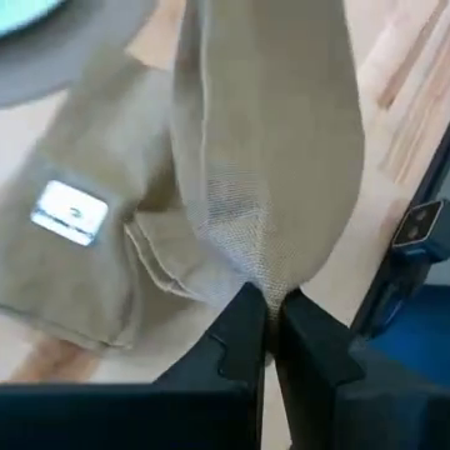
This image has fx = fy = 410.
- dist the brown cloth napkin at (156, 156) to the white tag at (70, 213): 8 cm.
